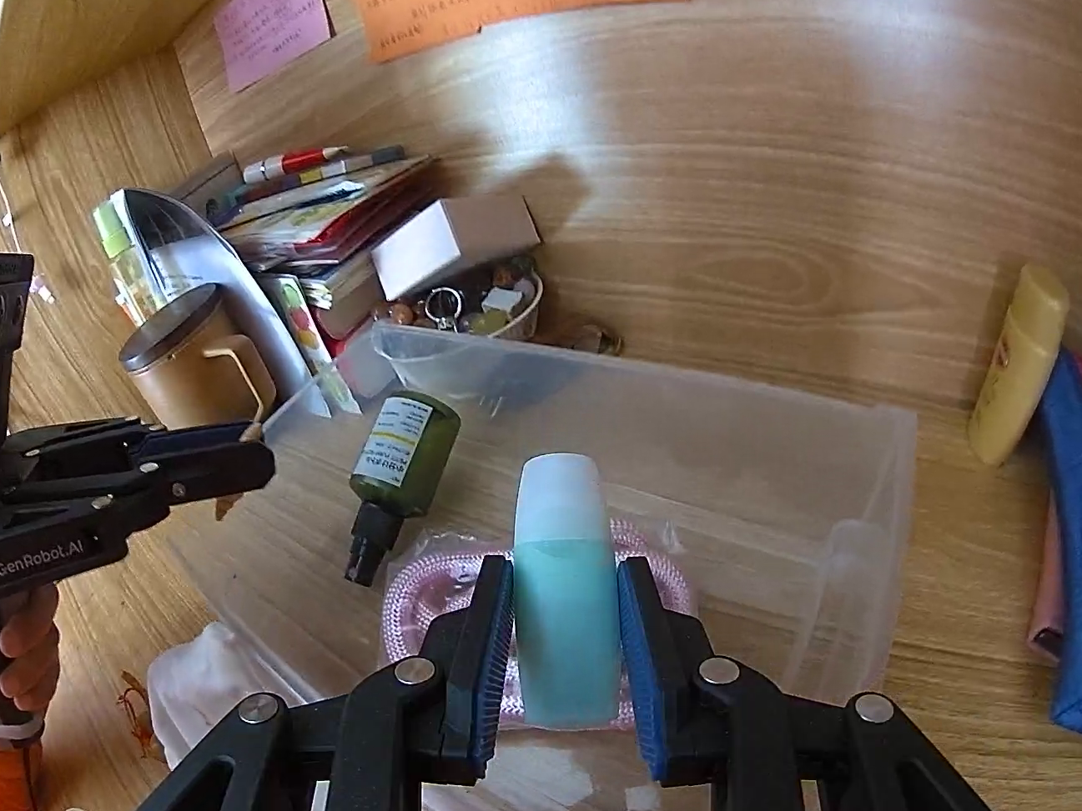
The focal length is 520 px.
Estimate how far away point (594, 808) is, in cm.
14.6
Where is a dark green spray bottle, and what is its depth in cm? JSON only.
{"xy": [412, 437], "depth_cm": 23.2}
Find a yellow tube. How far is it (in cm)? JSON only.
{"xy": [1001, 399], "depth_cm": 18.1}
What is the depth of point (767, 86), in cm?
18.3
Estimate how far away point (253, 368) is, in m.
0.280
